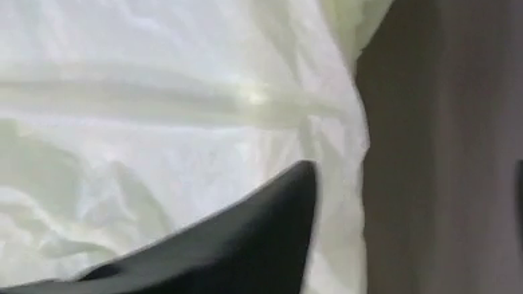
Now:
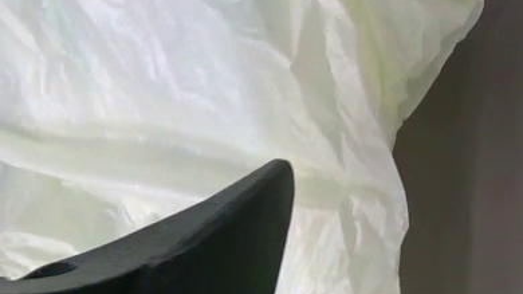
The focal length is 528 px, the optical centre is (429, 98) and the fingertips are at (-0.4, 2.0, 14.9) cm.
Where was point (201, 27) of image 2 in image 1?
out of view
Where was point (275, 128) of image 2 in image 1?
[229, 48]
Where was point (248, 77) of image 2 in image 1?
out of view
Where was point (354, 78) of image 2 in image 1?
out of view
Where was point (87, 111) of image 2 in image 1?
[39, 51]
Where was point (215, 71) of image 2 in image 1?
out of view
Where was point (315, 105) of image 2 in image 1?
[267, 19]
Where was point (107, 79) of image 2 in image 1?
[57, 11]
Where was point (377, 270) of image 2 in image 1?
[339, 190]
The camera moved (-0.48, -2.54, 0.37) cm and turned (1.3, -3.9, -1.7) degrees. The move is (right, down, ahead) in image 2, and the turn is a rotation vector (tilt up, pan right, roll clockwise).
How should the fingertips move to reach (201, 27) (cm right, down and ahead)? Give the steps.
In image 1: out of view, so can't triangulate
Estimated depth ≈ 19.7 cm
Right of the camera = (x − centre x) × depth / focal length = (201 − 429) × 19.7 / 528 = -8.5 cm
Down from the camera = (y − centre y) × depth / focal length = (27 − 98) × 19.7 / 528 = -2.6 cm
Offset = (right, down, depth) − fingertips = (-8.5, -2.6, 19.7) − (-0.4, 2.0, 14.9) = (-8.1, -4.6, 4.8) cm
Between the fingers? no
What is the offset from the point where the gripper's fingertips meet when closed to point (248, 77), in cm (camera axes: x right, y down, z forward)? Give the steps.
In image 1: out of view, so can't triangulate
Estimated depth ≈ 19.4 cm
Right of the camera = (x − centre x) × depth / focal length = (248 − 429) × 19.4 / 528 = -6.7 cm
Down from the camera = (y − centre y) × depth / focal length = (77 − 98) × 19.4 / 528 = -0.8 cm
Offset = (right, down, depth) − fingertips = (-6.7, -0.8, 19.4) − (-0.4, 2.0, 14.9) = (-6.3, -2.8, 4.5) cm
Between the fingers? no
